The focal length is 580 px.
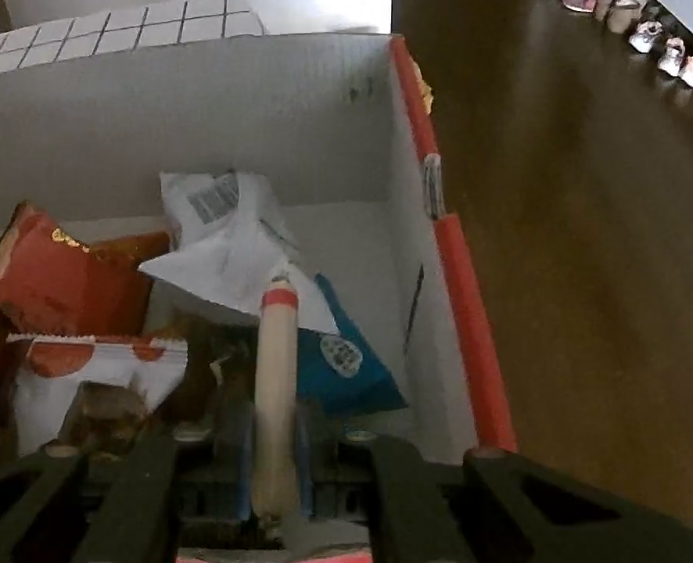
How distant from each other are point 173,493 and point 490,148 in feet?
5.042

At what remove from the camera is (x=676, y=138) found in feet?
5.175

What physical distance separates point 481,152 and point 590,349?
0.621m

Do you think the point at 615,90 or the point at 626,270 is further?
the point at 615,90

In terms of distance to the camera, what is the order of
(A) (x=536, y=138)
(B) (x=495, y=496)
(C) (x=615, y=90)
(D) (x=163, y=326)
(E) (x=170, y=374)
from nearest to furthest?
(B) (x=495, y=496), (E) (x=170, y=374), (D) (x=163, y=326), (A) (x=536, y=138), (C) (x=615, y=90)

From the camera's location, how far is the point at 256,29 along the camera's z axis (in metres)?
0.460

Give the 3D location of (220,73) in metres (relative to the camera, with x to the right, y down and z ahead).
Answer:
(-0.057, -0.098, 0.256)

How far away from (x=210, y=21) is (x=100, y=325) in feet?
1.151

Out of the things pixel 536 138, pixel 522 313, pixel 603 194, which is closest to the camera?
pixel 522 313

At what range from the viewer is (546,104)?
1.649 m

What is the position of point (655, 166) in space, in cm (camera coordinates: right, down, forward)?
(89.5, -32.1, 148.8)

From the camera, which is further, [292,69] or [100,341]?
[292,69]

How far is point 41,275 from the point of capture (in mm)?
214

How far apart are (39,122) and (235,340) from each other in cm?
15.9

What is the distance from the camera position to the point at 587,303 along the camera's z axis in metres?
1.197

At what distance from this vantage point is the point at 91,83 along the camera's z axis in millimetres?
251

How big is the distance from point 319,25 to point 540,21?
3.944ft

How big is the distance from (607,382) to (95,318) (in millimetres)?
1078

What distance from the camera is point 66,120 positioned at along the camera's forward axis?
0.867ft

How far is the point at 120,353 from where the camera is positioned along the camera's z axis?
0.200 m

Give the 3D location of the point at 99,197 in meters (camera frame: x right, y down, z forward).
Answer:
(-0.139, -0.048, 0.307)

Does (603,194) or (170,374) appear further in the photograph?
(603,194)

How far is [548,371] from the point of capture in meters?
1.098
